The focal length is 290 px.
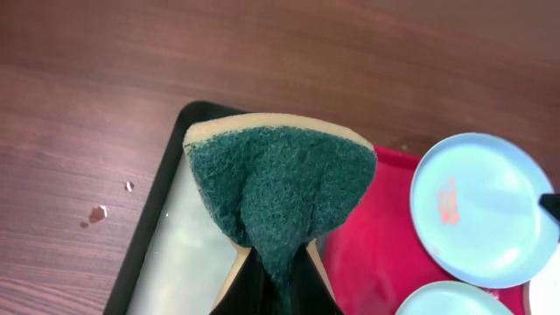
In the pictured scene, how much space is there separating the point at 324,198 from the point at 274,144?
0.023m

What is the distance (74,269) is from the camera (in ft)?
0.937

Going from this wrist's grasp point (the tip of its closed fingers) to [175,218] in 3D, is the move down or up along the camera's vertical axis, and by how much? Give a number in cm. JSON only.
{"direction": "down", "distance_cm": 3.3}

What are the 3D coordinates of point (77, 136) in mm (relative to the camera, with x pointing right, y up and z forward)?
(-242, 27, 336)

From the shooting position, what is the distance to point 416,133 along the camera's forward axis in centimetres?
40.6

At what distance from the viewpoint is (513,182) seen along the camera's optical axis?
0.369m

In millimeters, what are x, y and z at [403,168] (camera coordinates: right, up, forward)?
(165, -13, 379)

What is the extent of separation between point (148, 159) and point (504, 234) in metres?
0.452

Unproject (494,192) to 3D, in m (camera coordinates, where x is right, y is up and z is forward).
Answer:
(0.282, -0.045, 0.369)

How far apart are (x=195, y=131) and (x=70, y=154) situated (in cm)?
33.3

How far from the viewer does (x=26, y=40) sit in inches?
14.60

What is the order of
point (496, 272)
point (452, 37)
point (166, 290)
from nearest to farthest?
point (166, 290)
point (496, 272)
point (452, 37)

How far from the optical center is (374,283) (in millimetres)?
323

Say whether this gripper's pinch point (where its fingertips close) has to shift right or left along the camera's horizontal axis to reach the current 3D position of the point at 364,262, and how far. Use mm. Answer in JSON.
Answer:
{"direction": "right", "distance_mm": 99}

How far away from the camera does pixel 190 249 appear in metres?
0.307

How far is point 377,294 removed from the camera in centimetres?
31.9

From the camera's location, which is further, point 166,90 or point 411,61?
point 411,61

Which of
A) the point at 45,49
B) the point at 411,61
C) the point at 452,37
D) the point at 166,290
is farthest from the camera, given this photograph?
the point at 452,37

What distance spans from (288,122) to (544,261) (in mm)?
424

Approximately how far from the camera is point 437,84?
1.459 ft

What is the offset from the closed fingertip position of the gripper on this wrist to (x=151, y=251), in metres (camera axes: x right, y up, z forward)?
(-0.136, -0.065, 0.205)

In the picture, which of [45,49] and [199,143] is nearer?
[199,143]

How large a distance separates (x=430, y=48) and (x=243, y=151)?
50.8 centimetres

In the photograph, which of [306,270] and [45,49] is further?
[45,49]

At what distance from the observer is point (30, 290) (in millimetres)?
275

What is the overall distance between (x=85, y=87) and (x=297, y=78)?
279 millimetres

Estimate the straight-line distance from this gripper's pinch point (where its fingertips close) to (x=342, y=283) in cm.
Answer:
25.7
